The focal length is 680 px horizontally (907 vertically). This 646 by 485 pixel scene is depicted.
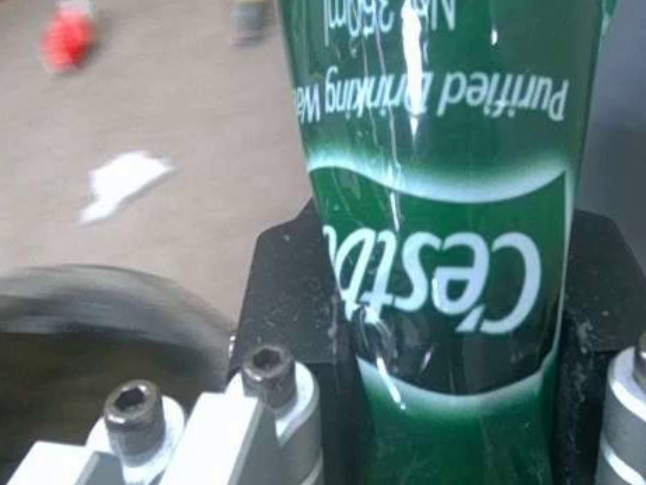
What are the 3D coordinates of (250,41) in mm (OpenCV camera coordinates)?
(-135, -283, 1273)

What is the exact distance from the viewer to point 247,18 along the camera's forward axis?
1.312 metres

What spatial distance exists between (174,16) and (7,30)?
0.471 m

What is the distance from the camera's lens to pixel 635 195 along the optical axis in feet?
1.870

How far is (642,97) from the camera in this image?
52.7 cm

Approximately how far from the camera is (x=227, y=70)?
1249 mm

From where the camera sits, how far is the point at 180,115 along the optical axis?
1.229 metres

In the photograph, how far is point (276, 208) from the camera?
1035 millimetres

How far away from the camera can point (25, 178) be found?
1280 mm

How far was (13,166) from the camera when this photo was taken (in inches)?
51.78

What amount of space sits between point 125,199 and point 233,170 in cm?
19.5

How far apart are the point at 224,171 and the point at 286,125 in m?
0.115

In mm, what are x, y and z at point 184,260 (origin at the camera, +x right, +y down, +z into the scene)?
(-207, 18, 1044)

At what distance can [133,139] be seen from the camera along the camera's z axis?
4.052 feet

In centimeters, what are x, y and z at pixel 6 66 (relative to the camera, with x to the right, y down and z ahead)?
(-68.9, -29.0, 151.8)
